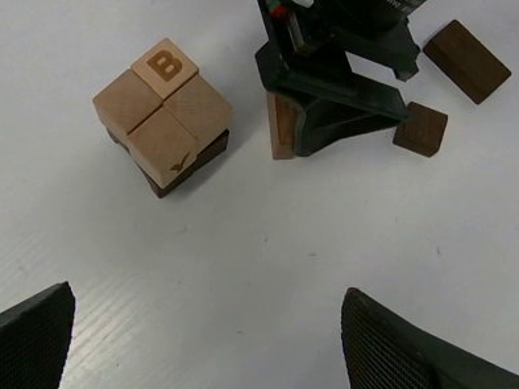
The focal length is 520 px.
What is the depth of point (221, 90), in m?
0.372
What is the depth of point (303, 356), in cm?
33.5
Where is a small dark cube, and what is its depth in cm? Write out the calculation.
Location: (465, 59)
Opposite edges: (438, 33), (495, 90)
Size in pixels = √((495 - 438)² + (90 - 33)²) = 81 px
True size ≈ 5.9 cm
Distance = focal length · true size / size in pixels = 520 · 5.9 / 81 = 37.9 cm
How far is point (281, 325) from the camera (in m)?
0.339
